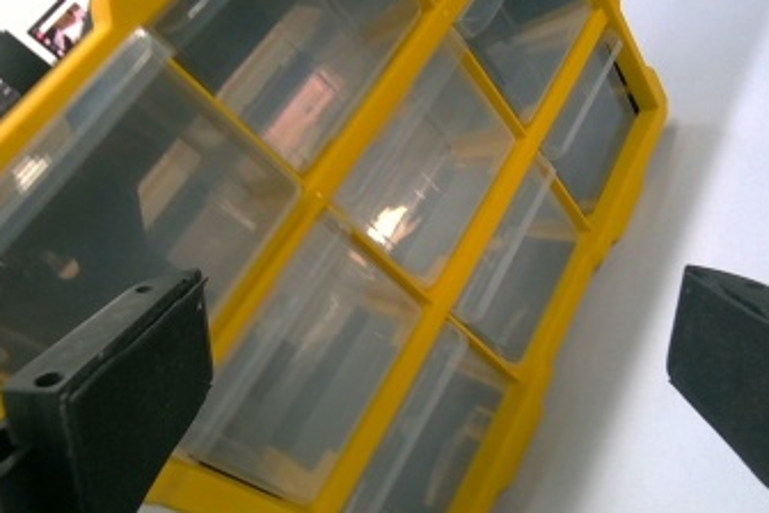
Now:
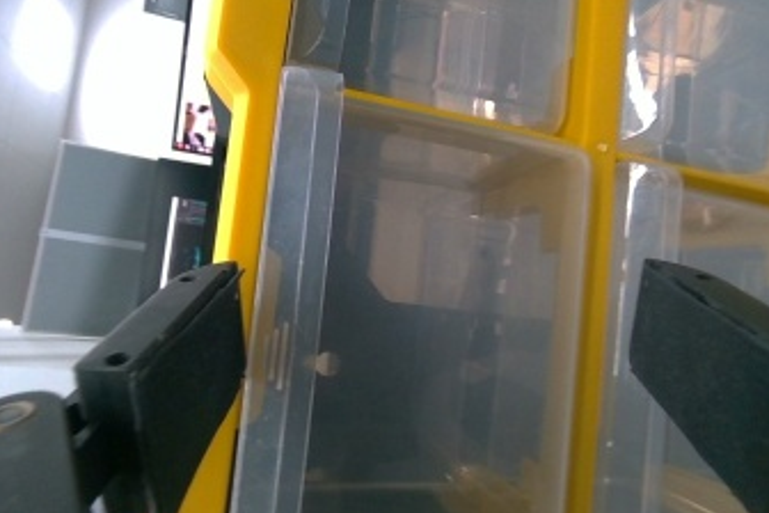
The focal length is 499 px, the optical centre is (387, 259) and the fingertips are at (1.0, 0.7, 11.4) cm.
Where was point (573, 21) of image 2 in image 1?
[345, 121]
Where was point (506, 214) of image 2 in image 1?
[246, 215]
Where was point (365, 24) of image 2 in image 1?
[218, 34]
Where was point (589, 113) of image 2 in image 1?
[322, 172]
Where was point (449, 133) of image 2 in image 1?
[244, 145]
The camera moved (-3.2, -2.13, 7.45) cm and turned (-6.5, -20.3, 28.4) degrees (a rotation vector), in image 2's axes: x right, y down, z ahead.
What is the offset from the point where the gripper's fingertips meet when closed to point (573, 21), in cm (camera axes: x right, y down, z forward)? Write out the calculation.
Match in image 1: (345, 121)
Lens distortion: small
Without the rotation = (345, 121) rotated by (6.5, 20.3, -28.4) degrees = (440, 53)
Shift in x = 440 - 573 = -133 px
Pixels from centre = 440 - 387 = 53 px
Depth = (focal length · move right - pixels from centre · move ahead) / shift = (499 · (-3.2) - 53 · 7.45) / (-133) = (-1596.8 - 394.85) / (-133) = -1991.65 / (-133) = 15.0 cm
Right of the camera = (x - centre x) · depth / focal length = (573 - 387) · 15.0 / 499 = 5.6 cm
Down from the camera = (y - centre y) · depth / focal length = (21 - 259) · 15.0 / 499 = -7.2 cm
Offset = (right, down, depth) - fingertips = (5.6, -7.2, 15.0) - (1.0, 0.7, 11.4) = (4.6, -7.9, 3.6) cm
Between the fingers? no
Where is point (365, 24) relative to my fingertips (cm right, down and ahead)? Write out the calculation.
Match in image 1: (218, 34)
Lens distortion: small
Without the rotation = (218, 34) rotated by (6.5, 20.3, -28.4) degrees = (296, 51)
Shift in x = 296 - 365 = -69 px
Pixels from centre = 296 - 387 = -91 px
Depth = (focal length · move right - pixels from centre · move ahead) / shift = (499 · (-3.2) - (-91) · 7.45) / (-69) = (-1596.8 - (-677.95)) / (-69) = -918.85 / (-69) = 13.3 cm
Right of the camera = (x - centre x) · depth / focal length = (365 - 387) · 13.3 / 499 = -0.6 cm
Down from the camera = (y - centre y) · depth / focal length = (24 - 259) · 13.3 / 499 = -6.3 cm
Offset = (right, down, depth) - fingertips = (-0.6, -6.3, 13.3) - (1.0, 0.7, 11.4) = (-1.6, -7.0, 1.9) cm
Between the fingers? no
